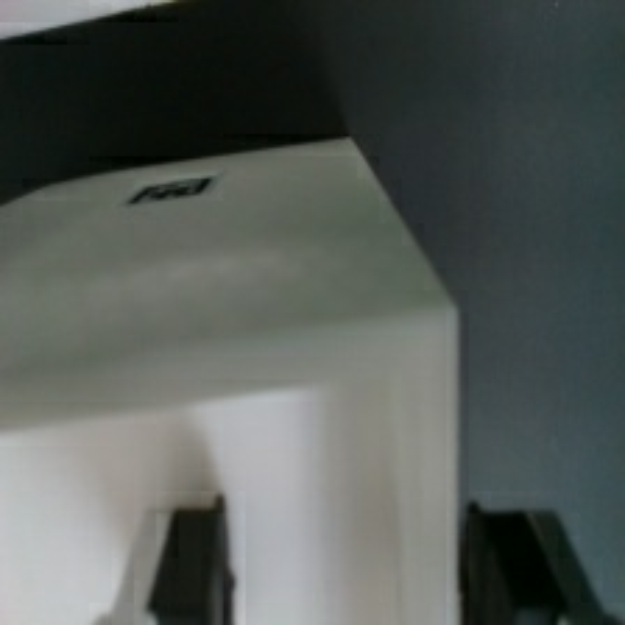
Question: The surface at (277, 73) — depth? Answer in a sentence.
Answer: The depth is 163 millimeters.

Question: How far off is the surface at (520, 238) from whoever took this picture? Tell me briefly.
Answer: Maybe 176 millimeters.

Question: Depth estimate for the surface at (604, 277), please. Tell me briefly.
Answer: 180 millimeters, roughly.

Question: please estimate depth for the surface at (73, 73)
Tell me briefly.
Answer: Close to 161 millimeters.

